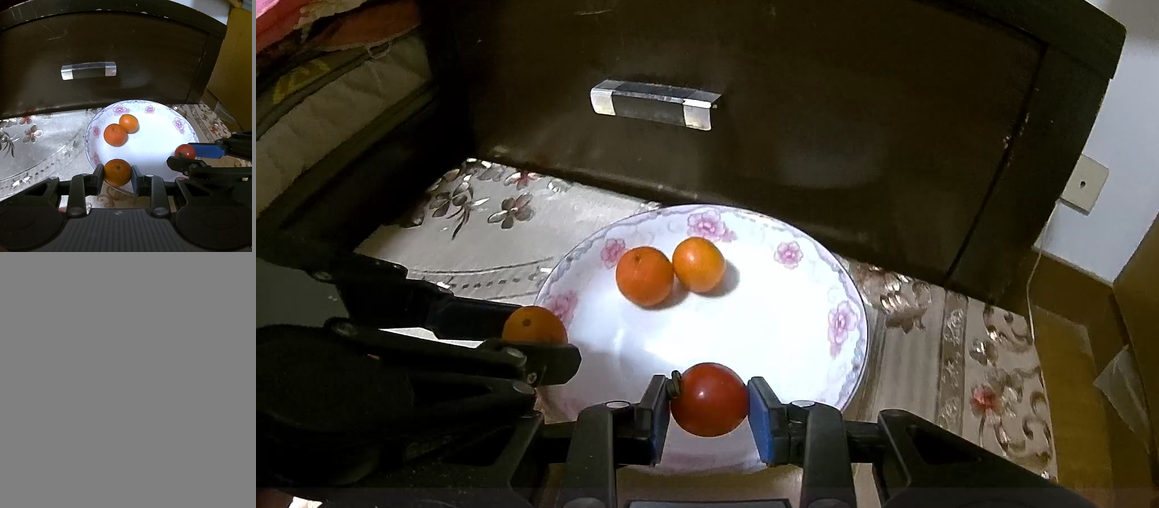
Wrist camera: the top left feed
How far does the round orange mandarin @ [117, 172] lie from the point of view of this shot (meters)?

0.135 m

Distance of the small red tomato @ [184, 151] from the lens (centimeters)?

15.6 cm

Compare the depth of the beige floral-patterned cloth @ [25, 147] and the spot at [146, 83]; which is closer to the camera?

the beige floral-patterned cloth @ [25, 147]

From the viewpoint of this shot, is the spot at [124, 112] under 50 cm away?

yes

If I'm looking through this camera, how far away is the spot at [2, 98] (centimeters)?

20.7 cm

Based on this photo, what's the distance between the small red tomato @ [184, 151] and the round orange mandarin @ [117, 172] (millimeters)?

81 mm

